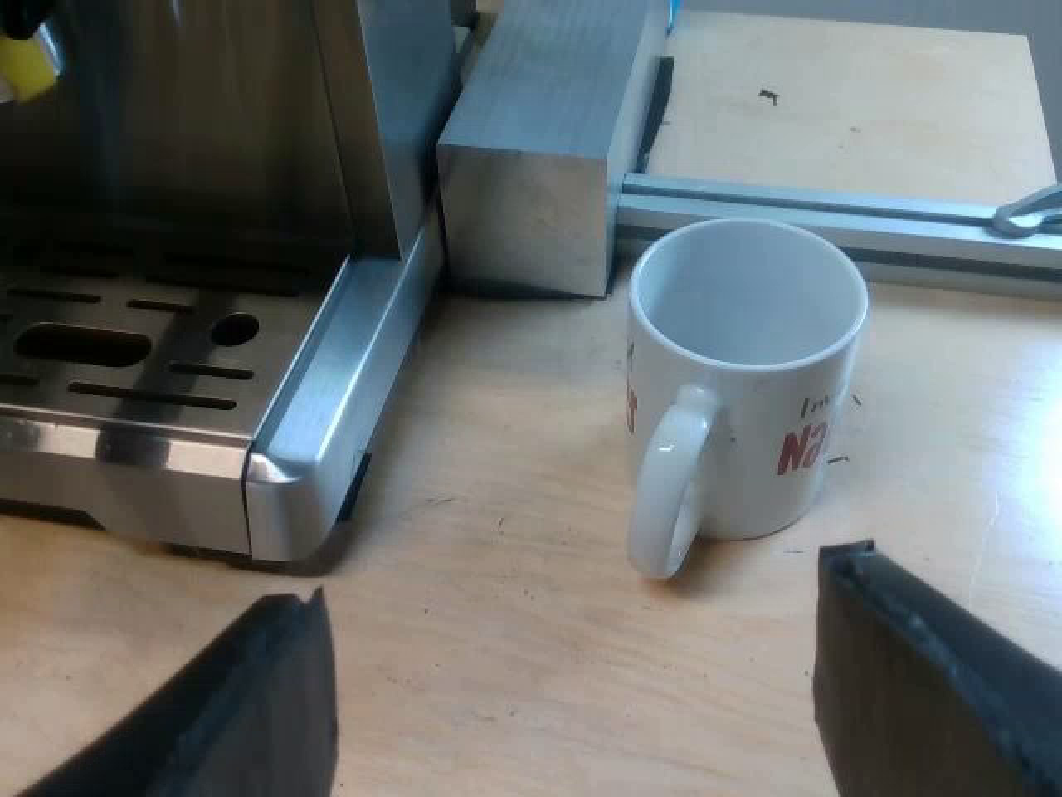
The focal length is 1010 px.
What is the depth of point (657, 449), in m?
0.325
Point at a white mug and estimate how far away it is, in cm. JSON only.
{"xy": [747, 391], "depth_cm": 33.3}
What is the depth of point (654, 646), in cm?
36.5
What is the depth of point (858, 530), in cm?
39.8
